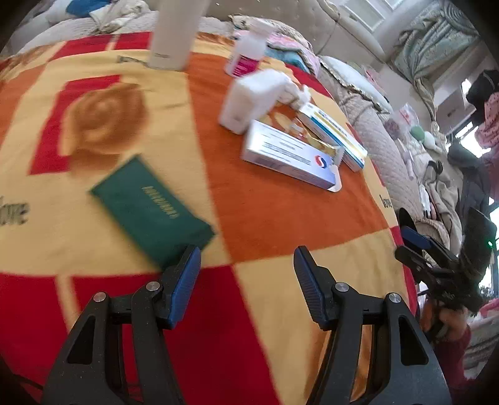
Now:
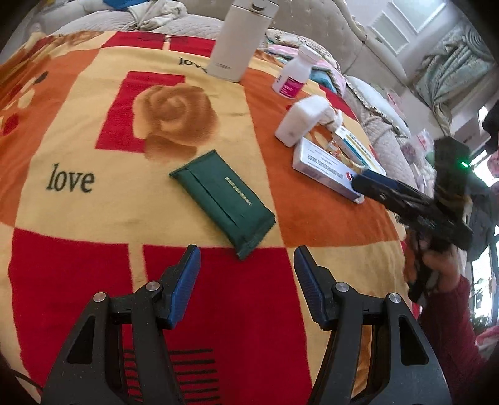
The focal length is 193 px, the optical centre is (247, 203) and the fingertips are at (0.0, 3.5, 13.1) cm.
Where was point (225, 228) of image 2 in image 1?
[149, 250]
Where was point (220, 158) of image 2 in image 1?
[141, 164]
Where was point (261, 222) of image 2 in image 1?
[191, 238]
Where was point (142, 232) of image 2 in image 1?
[67, 262]
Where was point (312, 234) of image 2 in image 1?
[271, 240]
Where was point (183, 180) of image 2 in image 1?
[103, 197]
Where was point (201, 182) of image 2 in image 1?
[120, 196]
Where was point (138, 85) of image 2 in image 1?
[73, 95]
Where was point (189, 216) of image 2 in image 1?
[111, 239]
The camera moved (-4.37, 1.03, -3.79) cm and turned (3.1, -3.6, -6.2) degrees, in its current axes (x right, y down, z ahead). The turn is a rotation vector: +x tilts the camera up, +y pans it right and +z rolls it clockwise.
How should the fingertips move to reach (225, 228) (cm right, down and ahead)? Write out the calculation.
In image 1: (149, 250)
Lens distortion: too large to triangulate
Estimated depth ≈ 15.0 cm
Right of the camera = (x - centre x) × depth / focal length = (225 - 247) × 15.0 / 193 = -1.7 cm
Down from the camera = (y - centre y) × depth / focal length = (228 - 203) × 15.0 / 193 = 1.9 cm
From the fingertips = (right, down, depth) - fingertips = (-1.7, 1.9, 15.0) - (0.0, 3.5, 13.1) = (-1.7, -1.6, 1.9) cm
Between the fingers? no
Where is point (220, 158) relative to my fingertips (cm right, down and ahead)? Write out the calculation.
In image 1: (141, 164)
Lens distortion: too large to triangulate
Estimated depth ≈ 17.6 cm
Right of the camera = (x - centre x) × depth / focal length = (220 - 247) × 17.6 / 193 = -2.5 cm
Down from the camera = (y - centre y) × depth / focal length = (158 - 203) × 17.6 / 193 = -4.1 cm
From the fingertips = (right, down, depth) - fingertips = (-2.5, -4.1, 17.6) - (0.0, 3.5, 13.1) = (-2.5, -7.6, 4.5) cm
Between the fingers? no
